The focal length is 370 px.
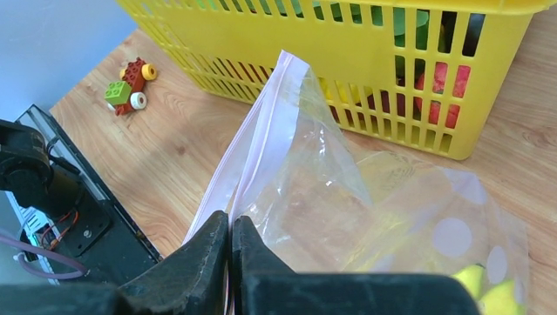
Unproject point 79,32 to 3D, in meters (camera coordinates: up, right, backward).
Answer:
(0.249, -0.395, -0.718)

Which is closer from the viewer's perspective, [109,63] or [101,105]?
[101,105]

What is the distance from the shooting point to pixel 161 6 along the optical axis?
381 millimetres

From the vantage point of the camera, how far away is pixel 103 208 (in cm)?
51.0

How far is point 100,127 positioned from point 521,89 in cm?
59.6

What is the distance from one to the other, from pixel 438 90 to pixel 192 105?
1.226 ft

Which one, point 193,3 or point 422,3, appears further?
point 193,3

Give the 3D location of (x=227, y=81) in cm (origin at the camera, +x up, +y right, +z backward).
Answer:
(9.8, -6.6, -48.3)

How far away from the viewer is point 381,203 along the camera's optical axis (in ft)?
1.290

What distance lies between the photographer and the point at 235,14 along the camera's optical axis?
33.5 cm

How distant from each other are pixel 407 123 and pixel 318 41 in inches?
4.90

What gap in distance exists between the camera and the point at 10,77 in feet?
2.197

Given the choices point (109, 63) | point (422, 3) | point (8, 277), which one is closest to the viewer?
point (422, 3)

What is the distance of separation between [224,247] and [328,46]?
24.0 centimetres

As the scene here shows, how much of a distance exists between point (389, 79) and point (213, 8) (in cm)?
16.8

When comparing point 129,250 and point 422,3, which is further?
point 129,250

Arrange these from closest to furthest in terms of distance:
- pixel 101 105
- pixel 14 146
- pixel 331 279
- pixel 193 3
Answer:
pixel 331 279 < pixel 193 3 < pixel 14 146 < pixel 101 105

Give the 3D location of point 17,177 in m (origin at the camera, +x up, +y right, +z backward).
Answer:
(-0.023, -0.315, -0.422)

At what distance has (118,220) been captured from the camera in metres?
0.495

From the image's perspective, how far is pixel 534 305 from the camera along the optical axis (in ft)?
1.048

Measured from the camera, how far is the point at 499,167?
38.9 centimetres

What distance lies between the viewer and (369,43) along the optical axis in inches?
11.46

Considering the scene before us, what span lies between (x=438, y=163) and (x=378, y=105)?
100 mm
